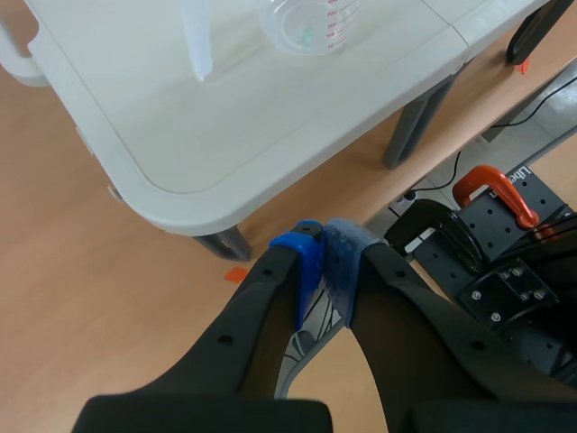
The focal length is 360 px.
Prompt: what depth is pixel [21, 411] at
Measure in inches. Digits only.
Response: 17

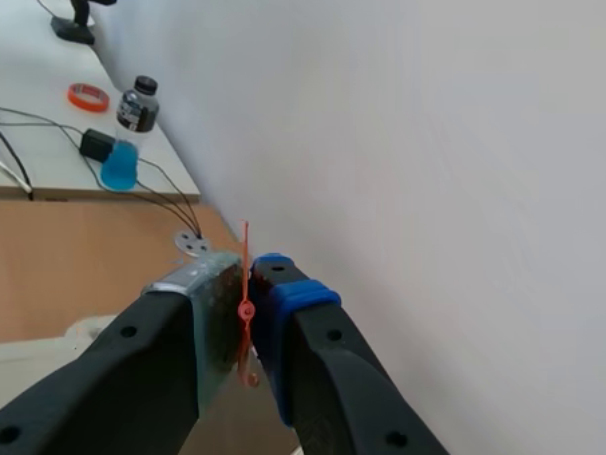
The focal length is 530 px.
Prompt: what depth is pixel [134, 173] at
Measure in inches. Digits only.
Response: 40

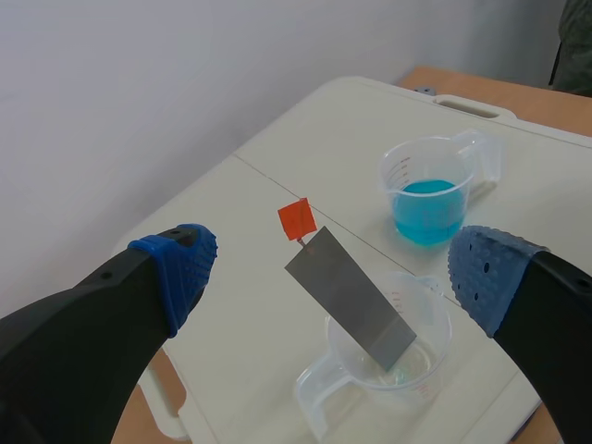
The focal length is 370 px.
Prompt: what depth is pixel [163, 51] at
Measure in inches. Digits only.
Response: 24

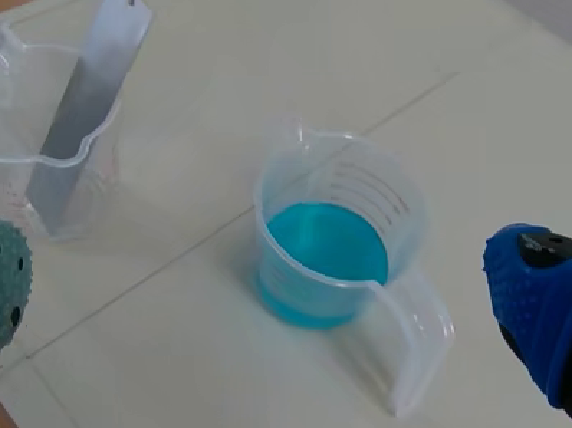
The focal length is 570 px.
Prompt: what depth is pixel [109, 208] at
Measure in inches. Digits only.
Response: 15

